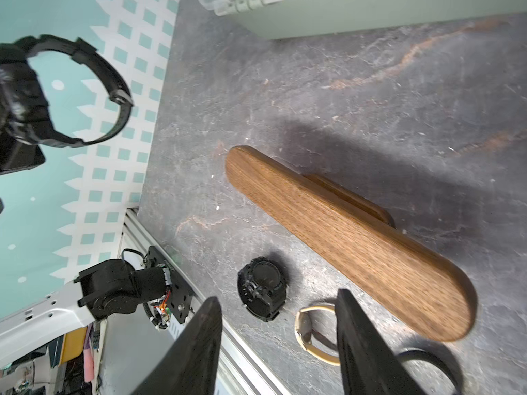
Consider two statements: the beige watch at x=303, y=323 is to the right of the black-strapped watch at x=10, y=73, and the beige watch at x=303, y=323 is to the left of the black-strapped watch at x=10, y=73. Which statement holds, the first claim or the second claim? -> the first claim
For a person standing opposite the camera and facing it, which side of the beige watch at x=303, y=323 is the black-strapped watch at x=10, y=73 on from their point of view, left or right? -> right
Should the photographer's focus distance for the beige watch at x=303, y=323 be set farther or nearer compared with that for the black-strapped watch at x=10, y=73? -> farther
